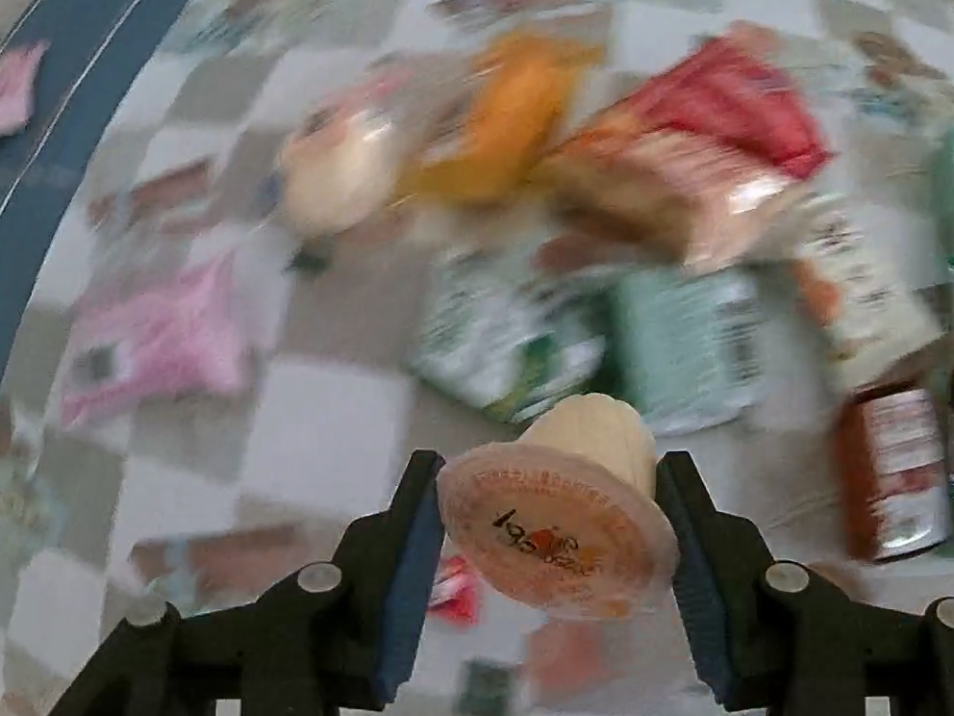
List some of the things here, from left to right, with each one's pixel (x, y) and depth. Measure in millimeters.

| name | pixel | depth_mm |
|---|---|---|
| pink snack packet | [180, 334] | 207 |
| red snack bag | [454, 598] | 196 |
| orange snack bag | [530, 77] | 245 |
| red snack bag | [703, 202] | 212 |
| red snack bag | [722, 92] | 245 |

